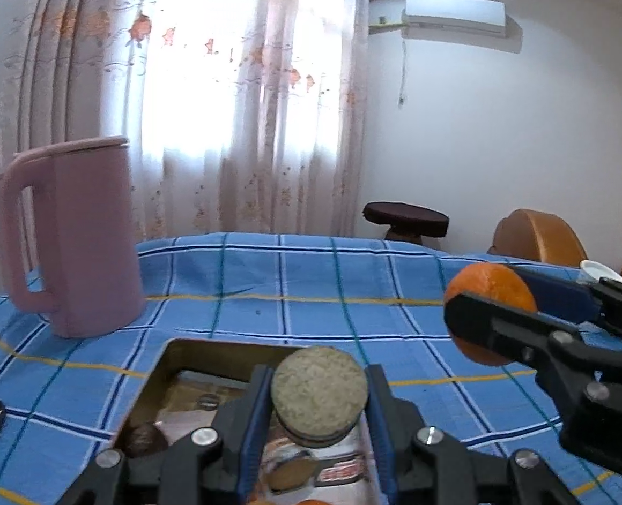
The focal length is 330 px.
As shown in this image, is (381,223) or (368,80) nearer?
(381,223)

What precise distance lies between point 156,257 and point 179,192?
0.827m

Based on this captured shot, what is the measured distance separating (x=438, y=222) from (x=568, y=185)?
1207 mm

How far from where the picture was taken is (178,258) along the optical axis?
437mm

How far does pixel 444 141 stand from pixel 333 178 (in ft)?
3.177

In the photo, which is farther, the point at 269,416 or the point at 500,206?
the point at 500,206

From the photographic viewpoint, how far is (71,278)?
0.278m

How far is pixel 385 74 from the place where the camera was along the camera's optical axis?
2.365 meters

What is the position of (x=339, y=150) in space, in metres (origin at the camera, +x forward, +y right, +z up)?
(2.236, 0.198, 0.727)

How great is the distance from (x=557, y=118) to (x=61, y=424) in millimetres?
2925

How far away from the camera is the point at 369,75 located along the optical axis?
94.90 inches

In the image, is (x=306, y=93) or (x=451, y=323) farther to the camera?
(x=306, y=93)

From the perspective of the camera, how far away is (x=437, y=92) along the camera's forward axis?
2.245 meters

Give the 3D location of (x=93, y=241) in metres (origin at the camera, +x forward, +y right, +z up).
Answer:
(0.289, -0.228, 0.019)

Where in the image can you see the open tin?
(273,354)

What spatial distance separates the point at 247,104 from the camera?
1309 mm

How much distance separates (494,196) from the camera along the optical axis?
2239 mm

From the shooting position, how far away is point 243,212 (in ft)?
4.764
